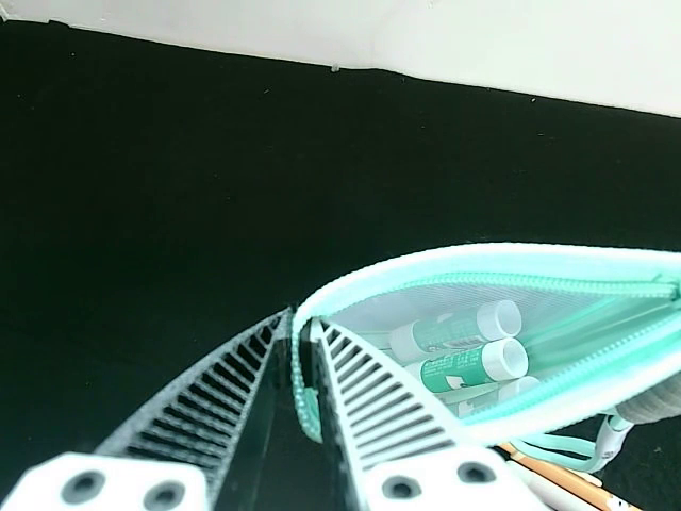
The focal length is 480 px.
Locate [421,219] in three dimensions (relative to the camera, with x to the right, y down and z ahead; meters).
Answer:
(0.061, -0.027, 0.358)

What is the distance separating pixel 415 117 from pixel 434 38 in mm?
78

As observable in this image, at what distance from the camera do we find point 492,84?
0.395 metres

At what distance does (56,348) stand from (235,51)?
268 millimetres

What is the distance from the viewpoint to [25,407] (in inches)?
12.33

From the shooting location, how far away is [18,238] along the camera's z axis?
1.149 feet

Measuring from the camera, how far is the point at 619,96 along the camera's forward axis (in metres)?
0.392

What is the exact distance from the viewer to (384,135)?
14.98 inches

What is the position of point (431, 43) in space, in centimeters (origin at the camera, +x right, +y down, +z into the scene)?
(7.7, -17.9, 40.6)

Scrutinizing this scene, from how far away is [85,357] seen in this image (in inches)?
12.76

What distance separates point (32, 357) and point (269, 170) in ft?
0.681

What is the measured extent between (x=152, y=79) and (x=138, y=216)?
0.122 meters

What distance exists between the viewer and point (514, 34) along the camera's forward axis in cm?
40.5

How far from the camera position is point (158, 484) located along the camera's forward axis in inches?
2.86

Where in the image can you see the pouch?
[479, 259]
